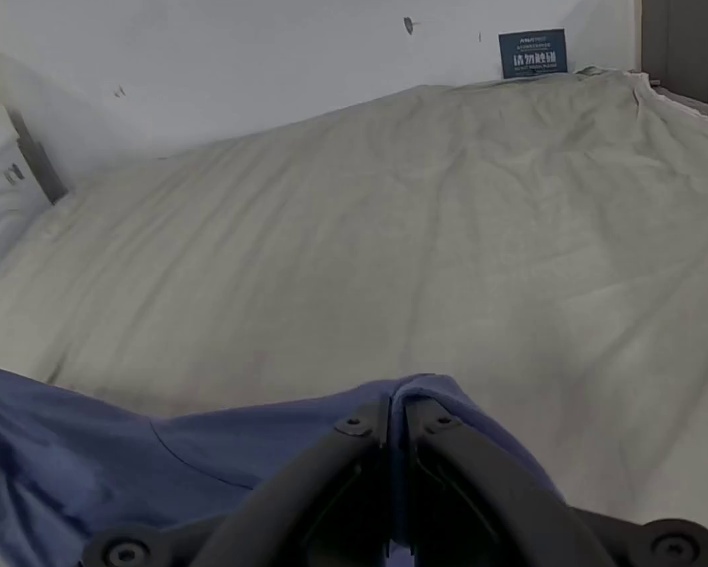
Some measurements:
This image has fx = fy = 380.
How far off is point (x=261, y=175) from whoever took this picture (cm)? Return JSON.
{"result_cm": 71.9}
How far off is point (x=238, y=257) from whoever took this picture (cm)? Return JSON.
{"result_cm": 53.1}
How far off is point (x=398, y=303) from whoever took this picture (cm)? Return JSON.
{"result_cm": 38.8}
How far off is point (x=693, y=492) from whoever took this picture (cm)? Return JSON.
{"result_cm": 16.8}
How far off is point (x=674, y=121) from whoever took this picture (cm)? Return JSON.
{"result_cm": 42.3}
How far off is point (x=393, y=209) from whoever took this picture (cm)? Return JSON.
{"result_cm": 50.5}
